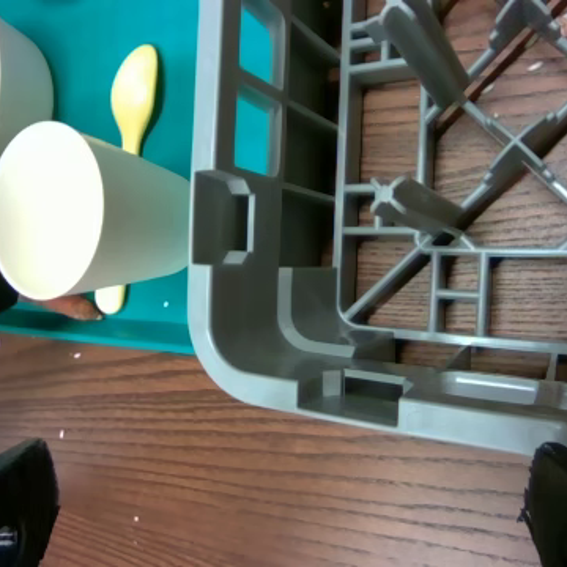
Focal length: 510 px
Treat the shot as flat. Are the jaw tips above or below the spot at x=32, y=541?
above

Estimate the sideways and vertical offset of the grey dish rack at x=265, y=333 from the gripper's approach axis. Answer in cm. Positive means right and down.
(-1, 2)

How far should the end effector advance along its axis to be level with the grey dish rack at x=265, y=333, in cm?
9

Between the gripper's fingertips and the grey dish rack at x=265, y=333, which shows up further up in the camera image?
the grey dish rack at x=265, y=333

